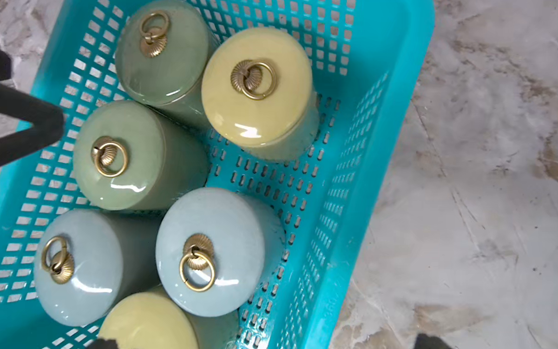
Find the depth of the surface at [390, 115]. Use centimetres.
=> about 17.8 cm
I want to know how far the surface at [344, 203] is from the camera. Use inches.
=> about 7.4 in
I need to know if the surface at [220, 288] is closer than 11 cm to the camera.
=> no
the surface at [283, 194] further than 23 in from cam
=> no
